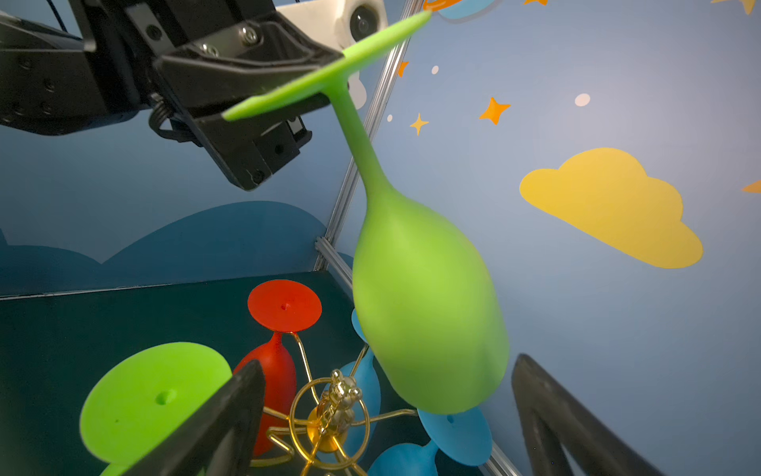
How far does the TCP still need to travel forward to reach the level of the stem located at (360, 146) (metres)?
about 0.052 m
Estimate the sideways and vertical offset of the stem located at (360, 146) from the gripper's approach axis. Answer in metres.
left 0.008 m / up 0.062 m
